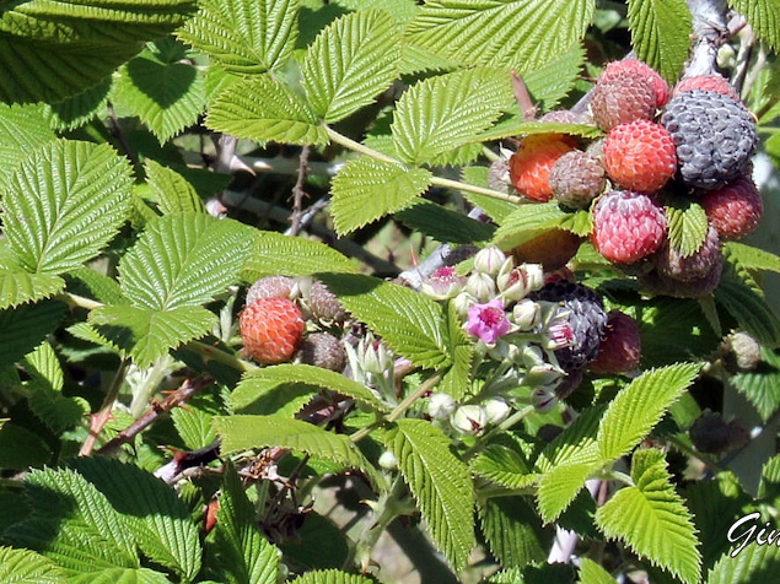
Tell me: the bright red raspberry located at (640, 156) or the green leaf located at (505, 6), which is nearer the camera?
Answer:
bright red raspberry
How far is the berry cluster located at (647, 174) from where the picture was taken in metres?
Answer:
0.267
Compute the depth of the surface at (95, 470) in camera coordinates. [metres]
Answer:
0.291
Which is nearer to us in this shot, the red berry located at (627, 93) or the surface at (663, 319)?
Answer:
red berry located at (627, 93)
What's the distance to the surface at (138, 275) from the camera position in metres?
Answer:
0.295
If you measured straight from the berry cluster located at (647, 174) to the red berry located at (627, 93) with a ruler, what would you get in metres?
Answer:
0.018
